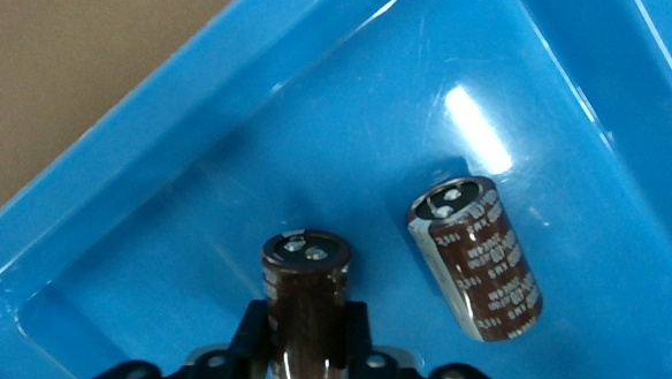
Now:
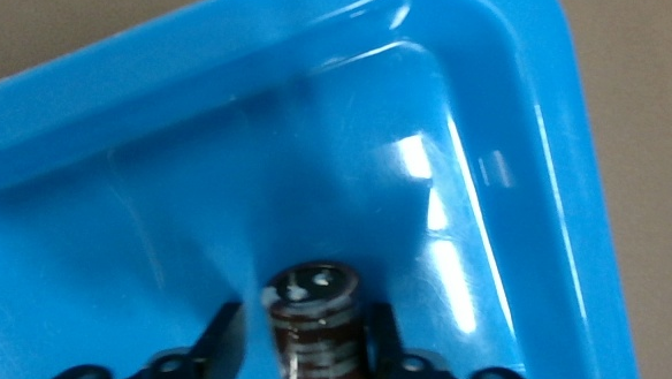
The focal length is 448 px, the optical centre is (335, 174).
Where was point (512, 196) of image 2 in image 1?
[608, 63]
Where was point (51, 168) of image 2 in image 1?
[173, 173]
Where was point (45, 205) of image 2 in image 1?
[177, 208]
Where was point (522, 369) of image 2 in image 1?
[659, 239]
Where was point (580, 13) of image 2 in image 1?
out of view
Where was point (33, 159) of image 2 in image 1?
[161, 165]
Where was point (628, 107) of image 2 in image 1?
out of view
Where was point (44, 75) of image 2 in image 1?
[160, 78]
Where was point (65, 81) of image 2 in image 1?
[178, 77]
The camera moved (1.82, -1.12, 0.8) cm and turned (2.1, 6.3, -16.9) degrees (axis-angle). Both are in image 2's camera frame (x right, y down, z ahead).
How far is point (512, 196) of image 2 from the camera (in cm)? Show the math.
Match in image 1: (608, 63)
Lens distortion: small
Corrected for the turn = (608, 63) rotated by (-2.1, -6.3, 16.9) degrees = (560, 158)
Shift in x = 560 − 512 = 48 px
Pixels from centre = 560 − 335 = 225 px
Depth = (focal length × move right − pixels from centre × move ahead) ÷ shift = (448 × 1.82 − 225 × 0.8) ÷ 48 = (815.36 − 180) ÷ 48 = 635.36 ÷ 48 = 13.2 cm
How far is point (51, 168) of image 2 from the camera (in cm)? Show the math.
Match in image 1: (173, 173)
Lens distortion: small
Corrected for the turn = (173, 173) rotated by (-2.1, -6.3, 16.9) degrees = (121, 133)
Shift in x = 121 − 51 = 70 px
Pixels from centre = 121 − 335 = -214 px
Depth = (focal length × move right − pixels from centre × move ahead) ÷ shift = (448 × 1.82 − (-214) × 0.8) ÷ 70 = (815.36 − (-171.2)) ÷ 70 = 986.56 ÷ 70 = 14.1 cm
